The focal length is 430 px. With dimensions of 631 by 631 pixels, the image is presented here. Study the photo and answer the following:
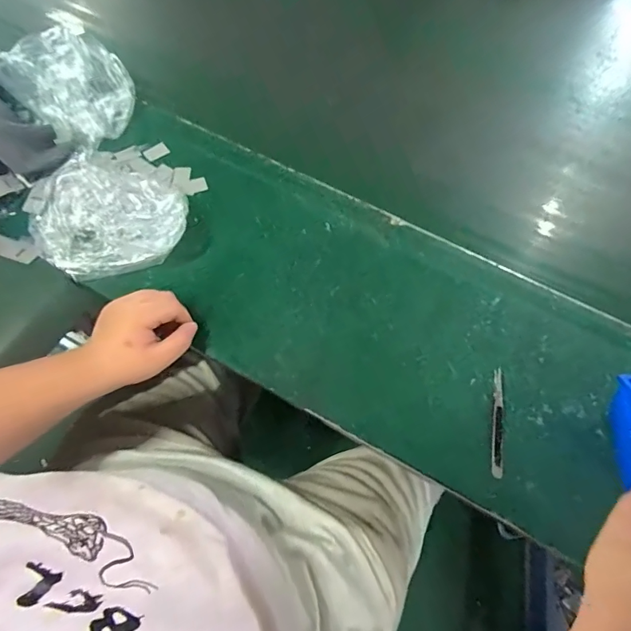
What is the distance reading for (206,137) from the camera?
64.0 centimetres

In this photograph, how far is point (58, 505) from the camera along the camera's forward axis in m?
0.33

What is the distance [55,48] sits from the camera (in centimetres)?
61.4

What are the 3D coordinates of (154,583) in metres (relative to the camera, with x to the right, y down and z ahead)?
(-0.113, 0.188, 0.303)

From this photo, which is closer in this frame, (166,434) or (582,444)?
(582,444)

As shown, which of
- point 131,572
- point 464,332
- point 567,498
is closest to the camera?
point 131,572

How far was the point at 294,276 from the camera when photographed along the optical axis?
21.37 inches

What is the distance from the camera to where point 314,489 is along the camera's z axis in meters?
0.60

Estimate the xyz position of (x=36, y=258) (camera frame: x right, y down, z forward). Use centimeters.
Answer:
(-34.3, -7.0, 53.0)

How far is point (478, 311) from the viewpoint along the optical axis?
533 millimetres

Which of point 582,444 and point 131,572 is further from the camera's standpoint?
point 582,444

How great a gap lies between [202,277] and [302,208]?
0.544 feet

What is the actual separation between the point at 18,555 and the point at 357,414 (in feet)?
1.04

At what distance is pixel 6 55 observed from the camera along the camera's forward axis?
1.979 ft

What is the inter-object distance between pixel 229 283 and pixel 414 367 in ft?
0.81

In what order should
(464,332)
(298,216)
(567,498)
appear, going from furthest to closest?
(298,216) → (464,332) → (567,498)

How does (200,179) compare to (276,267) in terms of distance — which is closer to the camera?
(276,267)

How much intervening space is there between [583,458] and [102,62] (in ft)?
2.74

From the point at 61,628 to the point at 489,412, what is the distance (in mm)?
417

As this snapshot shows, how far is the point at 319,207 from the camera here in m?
0.59

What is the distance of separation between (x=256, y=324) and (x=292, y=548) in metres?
0.26

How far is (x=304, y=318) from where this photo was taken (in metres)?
0.52

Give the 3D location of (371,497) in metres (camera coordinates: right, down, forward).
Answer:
(0.076, 0.249, 0.589)
